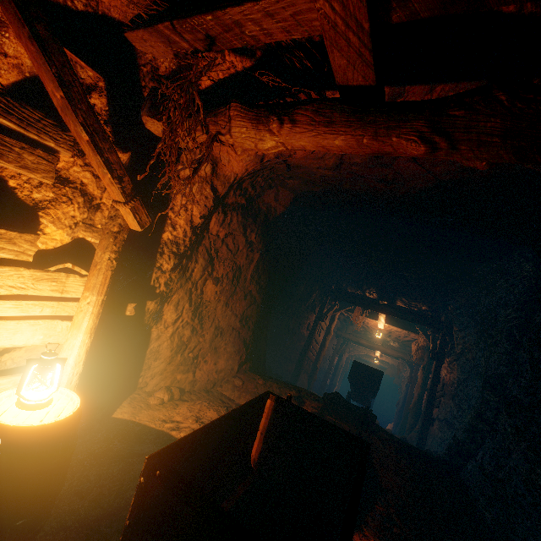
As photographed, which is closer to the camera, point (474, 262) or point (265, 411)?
point (265, 411)

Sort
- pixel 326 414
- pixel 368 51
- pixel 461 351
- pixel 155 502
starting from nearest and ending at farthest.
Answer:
pixel 155 502
pixel 368 51
pixel 326 414
pixel 461 351

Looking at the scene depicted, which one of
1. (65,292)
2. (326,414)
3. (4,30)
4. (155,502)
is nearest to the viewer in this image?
(155,502)

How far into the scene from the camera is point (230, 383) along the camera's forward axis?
225 inches

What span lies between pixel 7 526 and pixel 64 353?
1266mm

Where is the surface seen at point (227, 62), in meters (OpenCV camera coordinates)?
(-0.38, -1.83, 2.38)

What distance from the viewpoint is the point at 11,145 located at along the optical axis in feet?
6.87

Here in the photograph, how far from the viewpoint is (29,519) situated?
1.99 m

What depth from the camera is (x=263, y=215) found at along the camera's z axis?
566cm

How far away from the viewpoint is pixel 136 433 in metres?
3.76

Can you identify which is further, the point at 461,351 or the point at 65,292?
the point at 461,351

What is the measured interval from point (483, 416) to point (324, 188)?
16.6ft

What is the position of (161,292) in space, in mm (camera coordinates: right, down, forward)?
(-1639, 325, 4082)

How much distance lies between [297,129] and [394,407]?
30539mm

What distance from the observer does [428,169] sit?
11.1ft

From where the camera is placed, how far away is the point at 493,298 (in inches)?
245

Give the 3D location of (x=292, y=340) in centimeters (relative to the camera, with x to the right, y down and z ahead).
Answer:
(86, 278, 1080)

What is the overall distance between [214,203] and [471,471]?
18.8 ft

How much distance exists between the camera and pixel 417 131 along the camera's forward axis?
5.52ft

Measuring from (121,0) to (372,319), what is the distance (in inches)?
490

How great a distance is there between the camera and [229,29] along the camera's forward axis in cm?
187

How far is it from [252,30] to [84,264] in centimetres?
279

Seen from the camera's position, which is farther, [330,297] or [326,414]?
[330,297]
